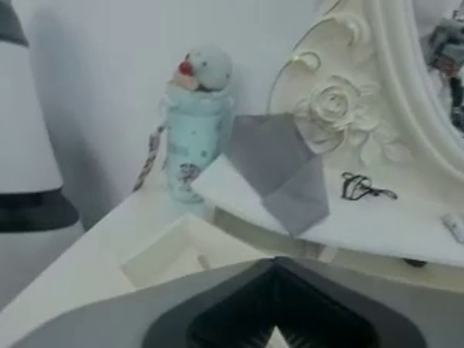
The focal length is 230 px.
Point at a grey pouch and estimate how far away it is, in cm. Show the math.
Pixel: (268, 151)
Endpoints: (253, 186), (309, 147)
Size in pixels = sqrt((309 - 253)**2 + (186 - 147)**2) = 68 px
Real size ~ 8.2 cm
Depth = focal length * real size / size in pixels = 230 * 8.2 / 68 = 27.7 cm
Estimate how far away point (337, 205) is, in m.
0.268
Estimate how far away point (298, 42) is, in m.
0.286
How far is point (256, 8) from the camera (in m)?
0.287
